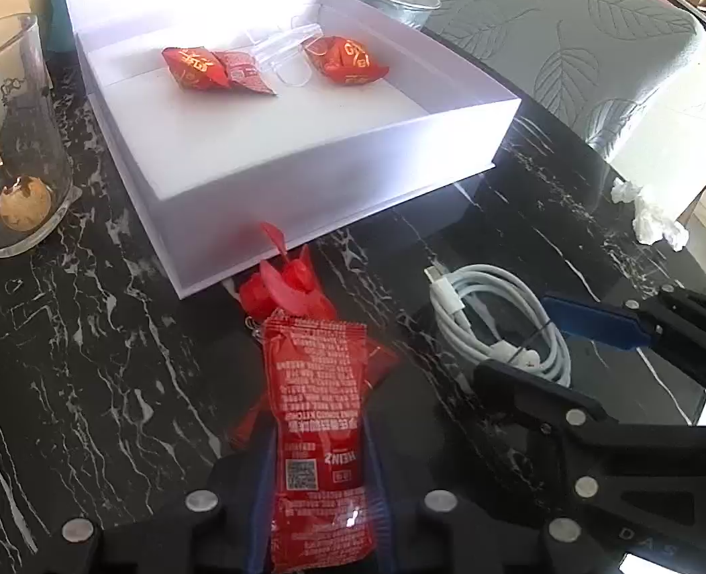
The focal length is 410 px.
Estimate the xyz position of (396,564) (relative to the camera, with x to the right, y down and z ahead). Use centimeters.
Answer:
(0.9, 5.0, 6.2)

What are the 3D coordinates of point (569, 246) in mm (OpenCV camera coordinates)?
(143, -28, 244)

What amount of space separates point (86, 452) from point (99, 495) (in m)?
0.018

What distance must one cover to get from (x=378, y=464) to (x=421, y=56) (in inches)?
11.12

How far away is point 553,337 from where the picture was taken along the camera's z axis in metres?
0.170

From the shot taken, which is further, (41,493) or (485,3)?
(485,3)

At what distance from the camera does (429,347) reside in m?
0.183

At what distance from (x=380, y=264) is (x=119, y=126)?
0.138m

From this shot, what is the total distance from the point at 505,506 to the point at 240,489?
0.122m

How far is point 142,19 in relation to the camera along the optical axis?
0.761 ft

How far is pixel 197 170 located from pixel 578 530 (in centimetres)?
23.2

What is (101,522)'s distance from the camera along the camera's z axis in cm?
11.3

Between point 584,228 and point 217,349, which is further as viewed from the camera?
point 584,228

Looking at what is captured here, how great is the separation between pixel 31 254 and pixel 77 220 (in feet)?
0.105

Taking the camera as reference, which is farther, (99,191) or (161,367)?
(99,191)

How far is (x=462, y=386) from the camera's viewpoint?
0.175 metres

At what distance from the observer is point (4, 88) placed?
0.343ft

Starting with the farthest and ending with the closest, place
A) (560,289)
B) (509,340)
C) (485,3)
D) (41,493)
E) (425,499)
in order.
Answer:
(485,3)
(560,289)
(509,340)
(41,493)
(425,499)

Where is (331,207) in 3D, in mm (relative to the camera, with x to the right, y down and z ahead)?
(-10, -38, 195)

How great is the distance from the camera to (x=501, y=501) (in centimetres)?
14.8

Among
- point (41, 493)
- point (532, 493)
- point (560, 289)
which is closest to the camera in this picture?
point (41, 493)

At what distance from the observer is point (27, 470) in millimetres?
114

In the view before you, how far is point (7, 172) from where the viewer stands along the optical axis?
5.16 inches
